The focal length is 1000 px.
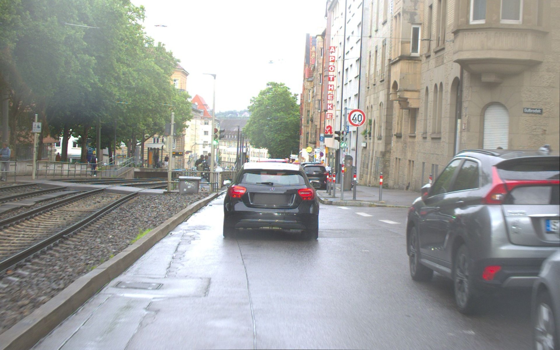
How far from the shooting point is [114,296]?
1058 centimetres

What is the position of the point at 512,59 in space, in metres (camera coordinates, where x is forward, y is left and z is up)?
(30.34, -7.11, 3.38)

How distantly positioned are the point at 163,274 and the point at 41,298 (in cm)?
305

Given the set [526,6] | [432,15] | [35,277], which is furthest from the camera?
[432,15]

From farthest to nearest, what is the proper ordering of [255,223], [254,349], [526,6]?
[526,6], [255,223], [254,349]

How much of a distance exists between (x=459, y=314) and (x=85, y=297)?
3.61 meters

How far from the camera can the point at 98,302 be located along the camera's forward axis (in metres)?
10.1

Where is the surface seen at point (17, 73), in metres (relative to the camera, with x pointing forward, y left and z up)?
(64.02, 16.72, 6.24)

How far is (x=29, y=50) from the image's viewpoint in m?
60.2

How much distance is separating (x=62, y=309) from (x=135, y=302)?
62.5 inches

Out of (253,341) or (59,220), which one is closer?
(253,341)

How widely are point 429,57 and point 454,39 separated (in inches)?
233

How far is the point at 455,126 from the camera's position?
119ft

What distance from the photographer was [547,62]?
101 ft

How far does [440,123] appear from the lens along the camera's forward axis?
130ft

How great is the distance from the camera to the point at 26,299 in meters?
9.96

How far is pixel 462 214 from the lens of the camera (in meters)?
10.1

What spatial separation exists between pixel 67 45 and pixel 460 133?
28.0 m

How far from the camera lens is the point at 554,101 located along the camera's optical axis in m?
30.9

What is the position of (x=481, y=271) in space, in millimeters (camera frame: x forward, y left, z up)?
(9265, -1887, -926)

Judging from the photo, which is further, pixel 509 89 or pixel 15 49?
pixel 15 49

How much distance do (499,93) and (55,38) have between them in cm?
3094
